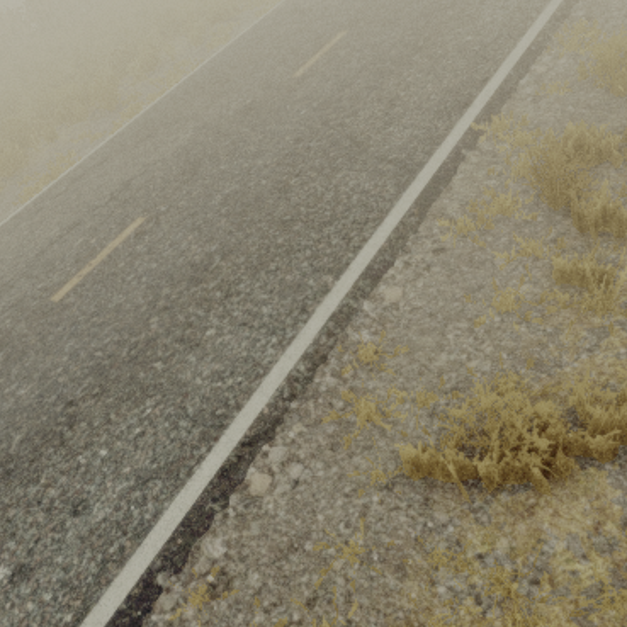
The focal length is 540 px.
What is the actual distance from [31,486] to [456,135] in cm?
623

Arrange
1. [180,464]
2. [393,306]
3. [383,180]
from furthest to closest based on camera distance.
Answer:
[383,180] > [393,306] > [180,464]

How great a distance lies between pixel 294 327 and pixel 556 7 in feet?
23.6

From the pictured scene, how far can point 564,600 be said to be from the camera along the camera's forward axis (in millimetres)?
3112

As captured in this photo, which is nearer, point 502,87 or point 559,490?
point 559,490

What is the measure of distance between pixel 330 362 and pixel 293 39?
888 cm

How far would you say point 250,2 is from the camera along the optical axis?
15997 millimetres

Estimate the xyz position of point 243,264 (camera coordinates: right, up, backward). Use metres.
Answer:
(-0.81, 0.53, -6.30)

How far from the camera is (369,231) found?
6.15 m

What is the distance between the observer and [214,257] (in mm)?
6547

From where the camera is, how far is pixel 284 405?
187 inches

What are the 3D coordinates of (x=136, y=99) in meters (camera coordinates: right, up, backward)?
(-4.09, 4.83, -12.94)

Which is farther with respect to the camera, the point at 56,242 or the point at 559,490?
the point at 56,242

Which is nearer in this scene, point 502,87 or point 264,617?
point 264,617

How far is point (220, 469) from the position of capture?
171 inches

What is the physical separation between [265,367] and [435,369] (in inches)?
60.4

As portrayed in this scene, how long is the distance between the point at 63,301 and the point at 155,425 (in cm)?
284

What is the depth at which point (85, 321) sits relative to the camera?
6.30 m

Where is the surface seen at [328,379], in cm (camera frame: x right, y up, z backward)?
(13, -62, -489)

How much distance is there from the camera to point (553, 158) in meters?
5.41

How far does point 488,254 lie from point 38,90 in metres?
14.6

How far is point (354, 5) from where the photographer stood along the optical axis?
12.0 m

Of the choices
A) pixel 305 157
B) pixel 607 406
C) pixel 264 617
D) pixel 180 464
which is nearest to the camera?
pixel 264 617
